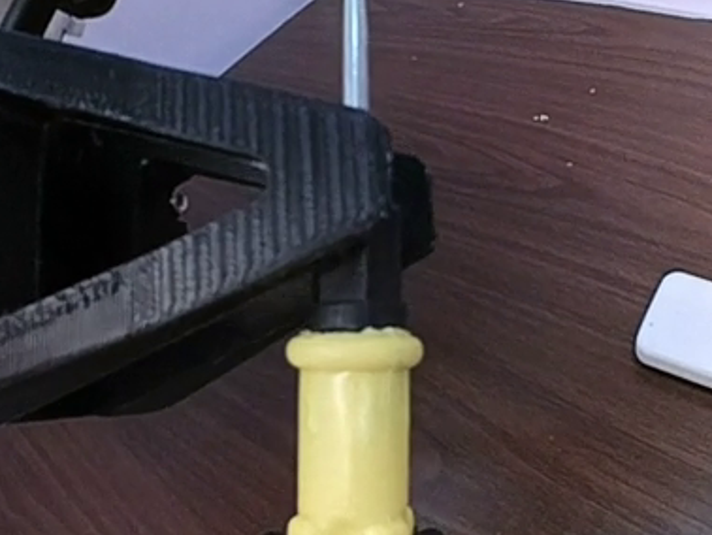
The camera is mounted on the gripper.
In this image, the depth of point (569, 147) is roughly 17 inches.
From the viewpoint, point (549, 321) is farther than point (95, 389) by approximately 9 inches.
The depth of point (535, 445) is 12 inches.
